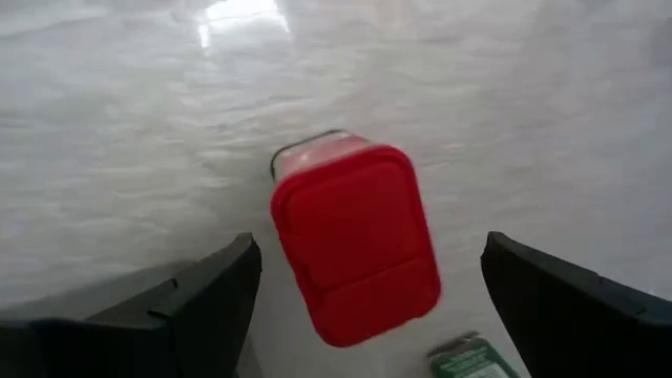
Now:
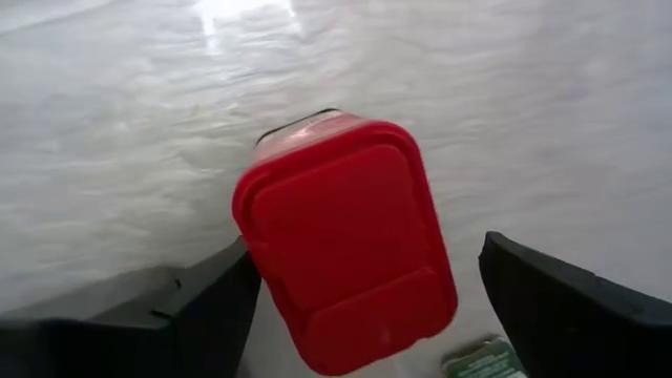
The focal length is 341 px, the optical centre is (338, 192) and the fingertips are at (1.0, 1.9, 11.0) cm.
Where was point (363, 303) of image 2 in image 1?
[366, 285]
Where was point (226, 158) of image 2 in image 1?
[244, 168]
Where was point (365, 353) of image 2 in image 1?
[368, 328]
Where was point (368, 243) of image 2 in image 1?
[372, 236]
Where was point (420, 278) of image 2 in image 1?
[412, 267]
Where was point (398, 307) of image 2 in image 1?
[392, 289]
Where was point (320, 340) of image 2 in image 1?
[331, 313]
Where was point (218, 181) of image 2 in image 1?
[237, 188]
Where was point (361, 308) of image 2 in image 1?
[364, 288]
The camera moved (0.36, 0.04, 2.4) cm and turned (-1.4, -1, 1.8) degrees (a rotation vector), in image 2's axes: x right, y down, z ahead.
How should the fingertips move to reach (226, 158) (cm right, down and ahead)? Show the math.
In image 1: (244, 168)
Lens distortion: small
Corrected for the turn = (244, 168) rotated by (1.4, 1, -1.8) degrees = (249, 163)
Disparity in x = 249 − 226 = 23 px
Pixels from centre = 249 − 338 = -89 px
Depth = (focal length × move right − pixels from centre × move ahead) / disparity = (341 × 0.36 − (-89) × 2.4) / 23 = (122.76 − (-213.6)) / 23 = 336.36 / 23 = 14.6 cm
Right of the camera = (x − centre x) × depth / focal length = (226 − 338) × 14.6 / 341 = -4.8 cm
Down from the camera = (y − centre y) × depth / focal length = (158 − 192) × 14.6 / 341 = -1.5 cm
Offset = (right, down, depth) − fingertips = (-4.8, -1.5, 14.6) − (1.0, 1.9, 11.0) = (-5.8, -3.4, 3.6) cm
Would the fingertips close on that exact spot? no
